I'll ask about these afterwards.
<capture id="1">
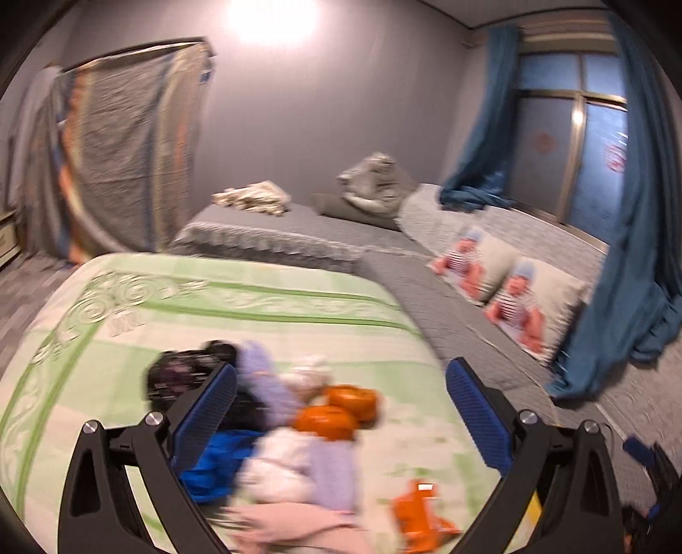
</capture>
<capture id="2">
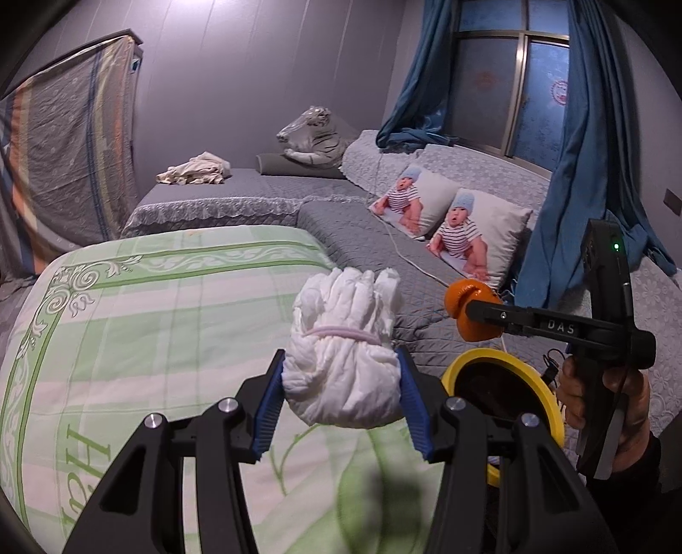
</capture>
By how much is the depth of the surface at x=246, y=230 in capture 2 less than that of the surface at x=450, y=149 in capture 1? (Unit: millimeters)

1577 mm

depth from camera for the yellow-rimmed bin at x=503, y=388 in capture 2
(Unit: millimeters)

around 426 mm

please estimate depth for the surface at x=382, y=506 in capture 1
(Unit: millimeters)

around 186 mm

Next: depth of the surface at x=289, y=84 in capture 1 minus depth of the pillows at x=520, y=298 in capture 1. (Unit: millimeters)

around 715 mm

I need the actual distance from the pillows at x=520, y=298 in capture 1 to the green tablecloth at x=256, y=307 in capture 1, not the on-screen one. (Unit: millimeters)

around 1004 mm

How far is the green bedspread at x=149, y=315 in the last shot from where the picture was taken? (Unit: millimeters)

around 331 mm

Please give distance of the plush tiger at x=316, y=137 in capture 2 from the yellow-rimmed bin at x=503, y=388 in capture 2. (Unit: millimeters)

around 2115 mm

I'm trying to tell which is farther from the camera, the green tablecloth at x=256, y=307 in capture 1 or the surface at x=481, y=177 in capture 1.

the surface at x=481, y=177 in capture 1

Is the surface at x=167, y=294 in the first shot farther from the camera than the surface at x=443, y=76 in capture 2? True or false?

false

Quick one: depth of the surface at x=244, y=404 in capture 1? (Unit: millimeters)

around 217 mm

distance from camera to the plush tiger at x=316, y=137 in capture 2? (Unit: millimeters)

around 1875 mm

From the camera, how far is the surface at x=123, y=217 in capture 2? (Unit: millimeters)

around 1303 mm

